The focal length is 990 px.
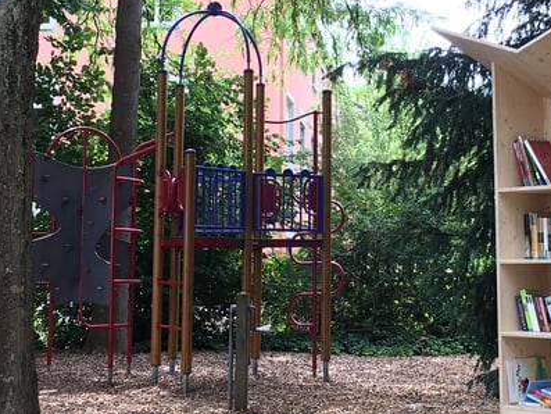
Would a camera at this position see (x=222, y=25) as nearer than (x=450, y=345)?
No

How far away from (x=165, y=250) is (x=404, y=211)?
338 cm

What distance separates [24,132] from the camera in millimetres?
5468

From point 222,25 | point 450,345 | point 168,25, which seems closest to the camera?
point 450,345

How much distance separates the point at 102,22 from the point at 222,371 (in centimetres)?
767

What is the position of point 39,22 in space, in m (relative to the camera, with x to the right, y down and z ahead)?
(-1.29, -1.01, 5.58)

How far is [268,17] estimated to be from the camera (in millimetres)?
15025

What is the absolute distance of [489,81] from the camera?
6641 millimetres

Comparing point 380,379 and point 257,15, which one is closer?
point 380,379

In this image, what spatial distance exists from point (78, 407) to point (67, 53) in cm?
758

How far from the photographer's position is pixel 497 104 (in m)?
5.80

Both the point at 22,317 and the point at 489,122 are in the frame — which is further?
the point at 489,122

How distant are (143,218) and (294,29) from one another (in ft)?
11.3

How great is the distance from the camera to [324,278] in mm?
10348

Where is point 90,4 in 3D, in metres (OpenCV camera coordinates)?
(-2.60, -2.87, 14.36)

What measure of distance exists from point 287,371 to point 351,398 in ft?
6.44

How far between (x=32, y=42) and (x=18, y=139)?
543 millimetres

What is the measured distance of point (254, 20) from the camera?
1492cm

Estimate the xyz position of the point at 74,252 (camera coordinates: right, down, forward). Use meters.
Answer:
(-2.03, 0.46, 10.39)

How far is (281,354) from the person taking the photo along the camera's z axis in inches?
522

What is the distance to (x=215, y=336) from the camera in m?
14.2

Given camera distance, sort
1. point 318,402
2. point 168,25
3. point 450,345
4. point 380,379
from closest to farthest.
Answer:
1. point 318,402
2. point 380,379
3. point 450,345
4. point 168,25

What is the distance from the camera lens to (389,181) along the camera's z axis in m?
7.52
